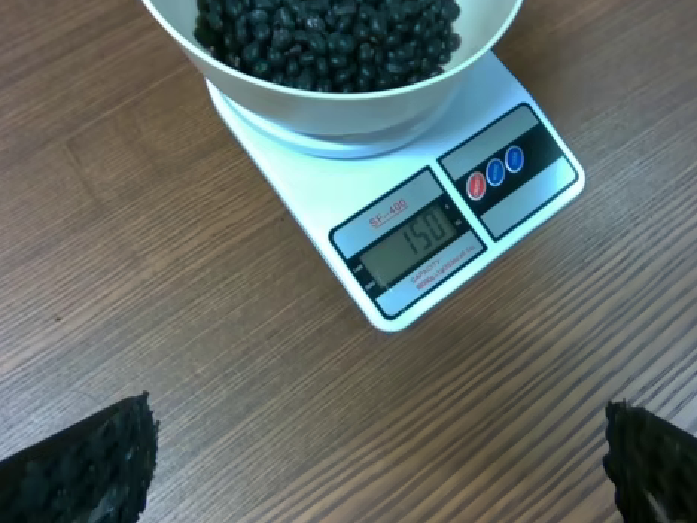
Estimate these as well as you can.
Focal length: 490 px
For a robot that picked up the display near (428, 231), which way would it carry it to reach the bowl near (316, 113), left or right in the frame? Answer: Left
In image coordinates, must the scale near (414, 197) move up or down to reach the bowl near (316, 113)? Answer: Up
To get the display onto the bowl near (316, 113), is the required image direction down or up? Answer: Up
